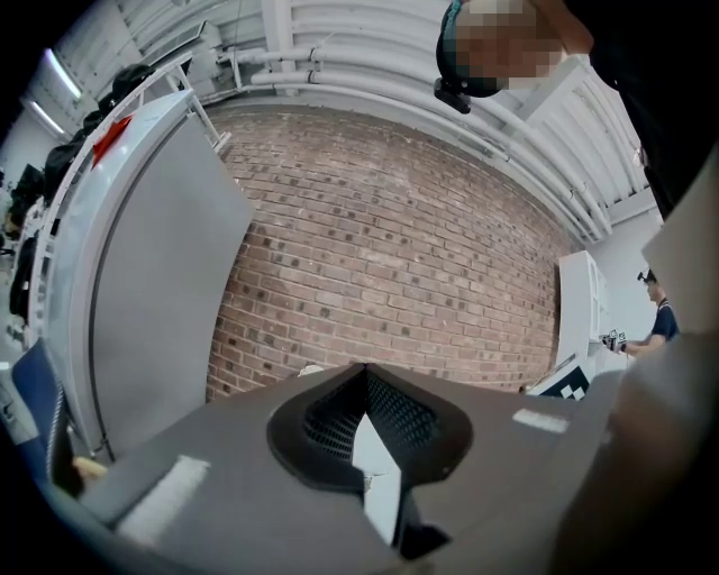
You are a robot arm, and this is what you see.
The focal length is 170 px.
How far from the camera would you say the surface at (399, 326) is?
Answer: About 70.8 cm.
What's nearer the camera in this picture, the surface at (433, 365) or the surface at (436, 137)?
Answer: The surface at (433, 365).
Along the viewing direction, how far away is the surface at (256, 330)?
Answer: About 62.8 cm.
